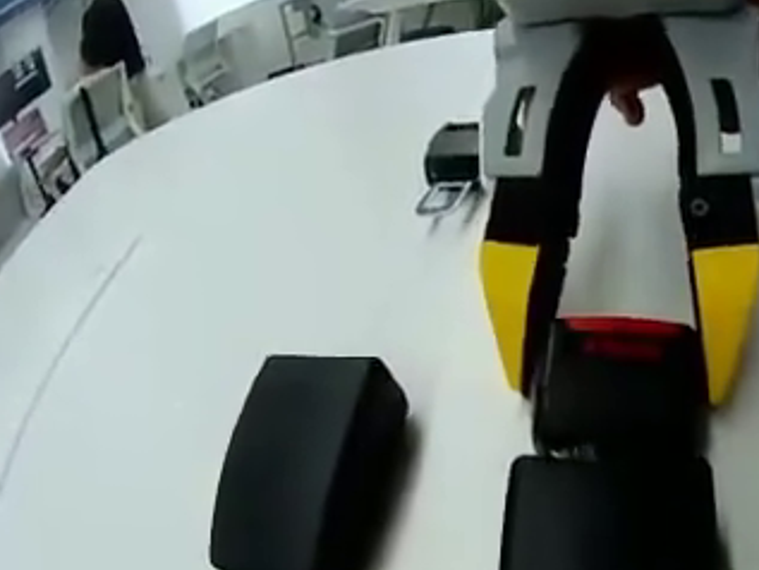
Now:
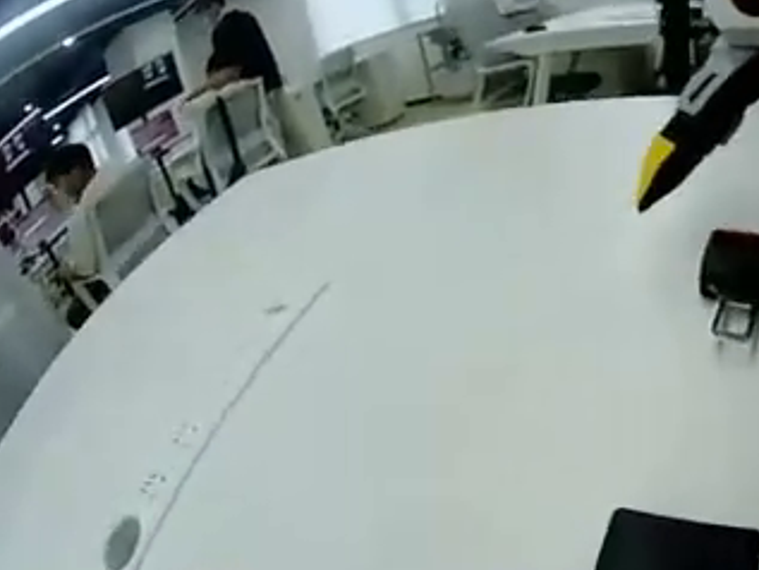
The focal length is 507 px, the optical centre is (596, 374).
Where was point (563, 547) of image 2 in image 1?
hidden
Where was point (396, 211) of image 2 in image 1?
[207, 164]
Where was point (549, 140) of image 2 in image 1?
[354, 81]
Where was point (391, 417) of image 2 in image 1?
[164, 333]
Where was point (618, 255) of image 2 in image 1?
[375, 165]
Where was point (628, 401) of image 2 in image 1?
[344, 282]
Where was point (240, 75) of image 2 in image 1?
[104, 62]
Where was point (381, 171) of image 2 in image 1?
[206, 132]
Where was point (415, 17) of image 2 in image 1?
out of view
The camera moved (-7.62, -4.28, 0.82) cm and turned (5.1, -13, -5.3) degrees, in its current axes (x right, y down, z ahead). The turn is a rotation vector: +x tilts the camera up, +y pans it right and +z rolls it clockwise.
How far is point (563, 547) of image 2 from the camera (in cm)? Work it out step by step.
In image 1: hidden, so can't triangulate
Depth ≈ 17.9 cm
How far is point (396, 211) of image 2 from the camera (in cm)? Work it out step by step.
In image 1: (207, 164)
Lens distortion: too large to triangulate
Depth ≈ 42.7 cm
